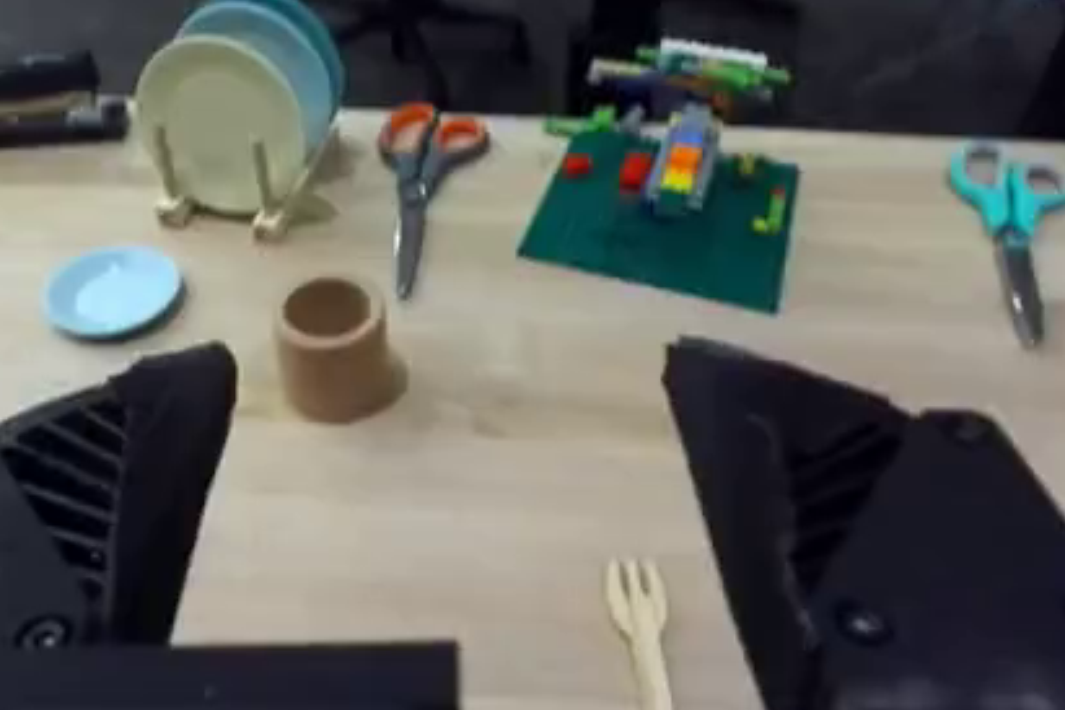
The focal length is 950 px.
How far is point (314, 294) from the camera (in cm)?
49.6
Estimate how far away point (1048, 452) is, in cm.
48.3
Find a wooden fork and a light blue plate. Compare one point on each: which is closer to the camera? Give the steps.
Wooden fork: at (636, 597), depth ≈ 42.1 cm
Light blue plate: at (112, 291), depth ≈ 56.9 cm
Comparison: 42.1 < 56.9
Closer: wooden fork
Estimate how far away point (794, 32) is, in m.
2.52
